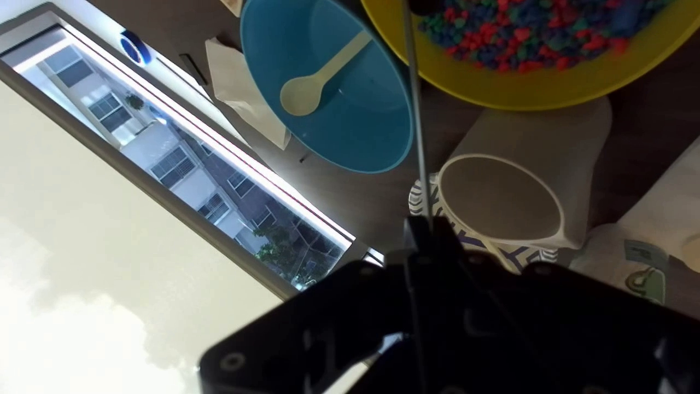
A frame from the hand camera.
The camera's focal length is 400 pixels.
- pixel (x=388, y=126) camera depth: 37.7cm
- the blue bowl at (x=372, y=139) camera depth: 38.5cm
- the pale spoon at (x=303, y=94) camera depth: 38.3cm
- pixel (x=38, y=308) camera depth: 83.0cm
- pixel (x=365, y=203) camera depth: 56.5cm
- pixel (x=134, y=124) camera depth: 126.8cm
